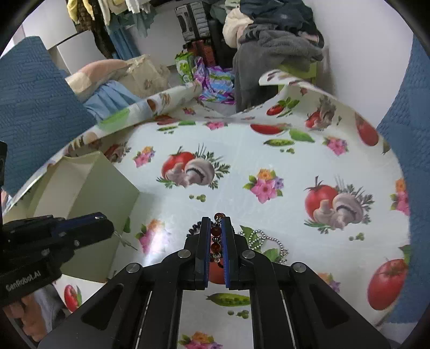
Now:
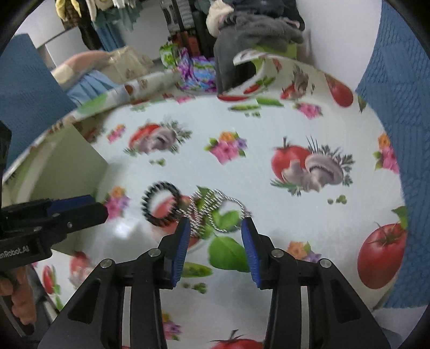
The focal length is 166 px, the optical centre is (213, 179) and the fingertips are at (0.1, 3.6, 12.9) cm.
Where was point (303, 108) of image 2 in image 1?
[332, 144]
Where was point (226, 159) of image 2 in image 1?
[266, 199]
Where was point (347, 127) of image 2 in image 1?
[371, 167]
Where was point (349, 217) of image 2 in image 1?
[365, 252]
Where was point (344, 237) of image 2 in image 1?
[359, 269]
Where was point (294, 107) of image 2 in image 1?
[324, 143]
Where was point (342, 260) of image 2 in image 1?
[355, 287]
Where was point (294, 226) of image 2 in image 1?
[321, 260]
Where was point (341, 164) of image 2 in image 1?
[362, 204]
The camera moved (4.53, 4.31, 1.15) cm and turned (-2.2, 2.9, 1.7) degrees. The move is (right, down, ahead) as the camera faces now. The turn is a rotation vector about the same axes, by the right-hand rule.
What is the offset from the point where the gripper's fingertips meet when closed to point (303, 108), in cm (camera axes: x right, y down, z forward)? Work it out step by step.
Same point in image 1: (332, 144)
Lens distortion: too large to triangulate
Depth by eye ≈ 23.7 cm
Right of the camera ≈ 15.7 cm
Down from the camera ≈ -12.3 cm
Offset = (right, down, depth) - fingertips = (15.7, -12.3, 23.7) - (0.1, 3.6, 12.9) = (15.6, -15.9, 10.8) cm
Between the fingers? no
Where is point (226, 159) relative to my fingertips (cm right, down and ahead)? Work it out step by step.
Same point in image 1: (266, 199)
Lens distortion: small
Without the rotation = (266, 199) rotated by (2.2, -2.9, -1.7) degrees = (257, 191)
Disparity in y = 191 - 159 = 32 px
Pixels from centre = 191 - 179 = 12 px
Depth = (focal length * move down - pixels from centre * move ahead) / disparity = (166 * 4.31 - 12 * 1.15) / 32 = (715.46 - 13.8) / 32 = 701.66 / 32 = 21.9 cm
Right of the camera = (x - centre x) * depth / focal length = (226 - 213) * 21.9 / 166 = 1.7 cm
Down from the camera = (y - centre y) * depth / focal length = (159 - 179) * 21.9 / 166 = -2.6 cm
Offset = (right, down, depth) - fingertips = (1.7, -2.6, 21.9) - (0.1, 3.6, 12.9) = (1.6, -6.2, 9.0) cm
Between the fingers? no
